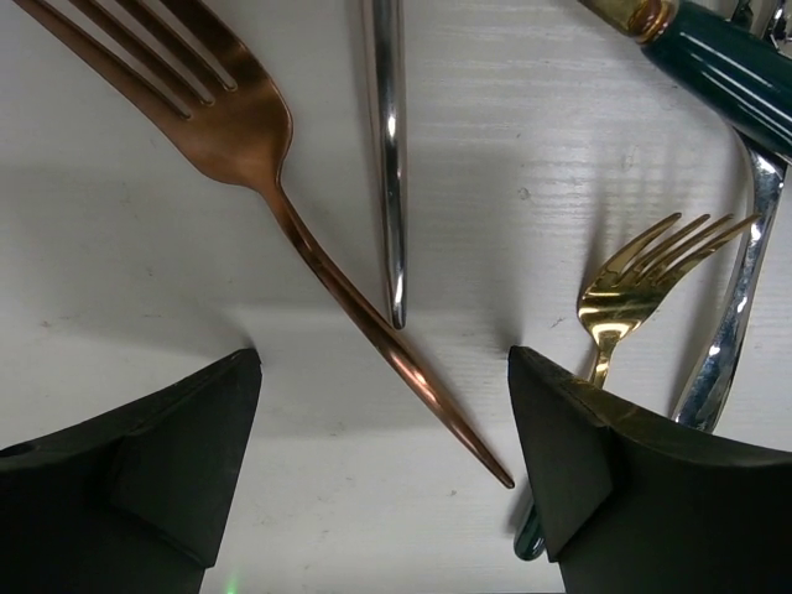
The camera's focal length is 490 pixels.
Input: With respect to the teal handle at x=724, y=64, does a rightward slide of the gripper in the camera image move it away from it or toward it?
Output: toward it
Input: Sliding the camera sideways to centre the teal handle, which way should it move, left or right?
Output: right
